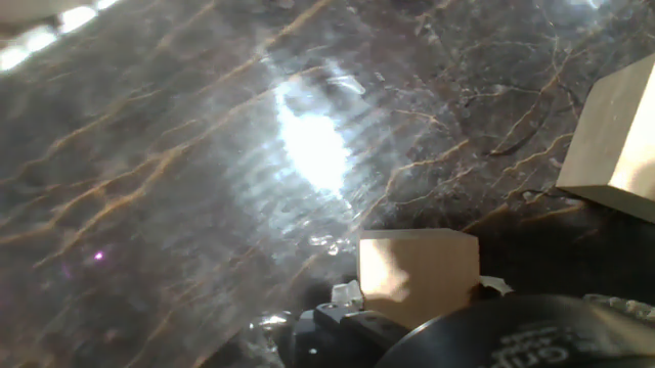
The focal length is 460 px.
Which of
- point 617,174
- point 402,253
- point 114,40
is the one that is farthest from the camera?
point 114,40

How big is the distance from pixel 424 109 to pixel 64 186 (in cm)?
24.7

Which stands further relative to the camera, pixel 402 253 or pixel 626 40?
pixel 626 40

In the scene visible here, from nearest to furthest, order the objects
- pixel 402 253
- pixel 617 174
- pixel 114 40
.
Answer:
pixel 402 253 < pixel 617 174 < pixel 114 40

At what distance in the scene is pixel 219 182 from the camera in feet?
1.03

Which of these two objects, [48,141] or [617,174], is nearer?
[617,174]

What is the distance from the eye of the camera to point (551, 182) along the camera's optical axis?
31.6 cm

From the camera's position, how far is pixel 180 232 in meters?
0.32

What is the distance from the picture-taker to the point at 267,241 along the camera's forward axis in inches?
12.43

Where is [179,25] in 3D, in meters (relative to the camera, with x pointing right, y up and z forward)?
(-0.103, 0.108, 0.310)

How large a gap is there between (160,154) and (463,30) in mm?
220

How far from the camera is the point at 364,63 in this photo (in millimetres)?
312

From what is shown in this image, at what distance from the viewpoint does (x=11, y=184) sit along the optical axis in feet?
1.02

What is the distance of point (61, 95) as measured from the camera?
1.019ft

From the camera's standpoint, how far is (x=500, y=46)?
0.31 m

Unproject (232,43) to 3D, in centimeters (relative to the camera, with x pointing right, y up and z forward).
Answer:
(-6.8, 9.6, 31.1)

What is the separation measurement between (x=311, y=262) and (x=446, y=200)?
101 mm

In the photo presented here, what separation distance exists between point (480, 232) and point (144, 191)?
0.23m

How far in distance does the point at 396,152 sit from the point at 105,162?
196 mm

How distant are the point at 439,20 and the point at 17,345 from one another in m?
0.36

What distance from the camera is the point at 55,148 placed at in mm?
312

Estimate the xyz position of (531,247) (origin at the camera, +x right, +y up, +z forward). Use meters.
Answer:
(0.135, -0.042, 0.318)

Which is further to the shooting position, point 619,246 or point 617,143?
point 619,246
